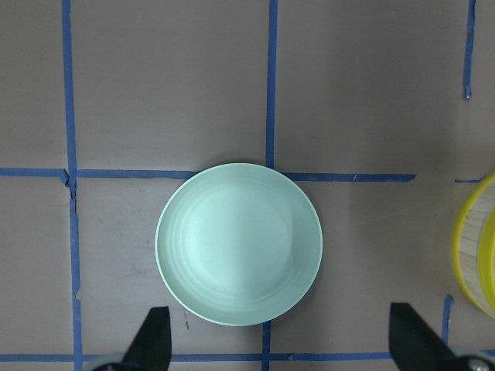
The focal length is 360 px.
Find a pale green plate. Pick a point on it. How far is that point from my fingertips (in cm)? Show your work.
Where the fingertips would meet: pixel (277, 315), depth ≈ 16.0 cm
Pale green plate: pixel (240, 239), depth ≈ 44.9 cm
Ahead = object depth - fingertip depth = 44.9 - 16.0 = 28.9 cm
Right of the fingertips ≈ -2.4 cm
Down from the fingertips ≈ 0.9 cm
Straight-line distance = √(ahead² + right² + down²) = √(28.9² + (-2.4)² + 0.9²) = 29.0 cm
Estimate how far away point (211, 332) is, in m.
0.466
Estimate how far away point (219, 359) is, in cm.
47.1
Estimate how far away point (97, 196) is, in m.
0.441
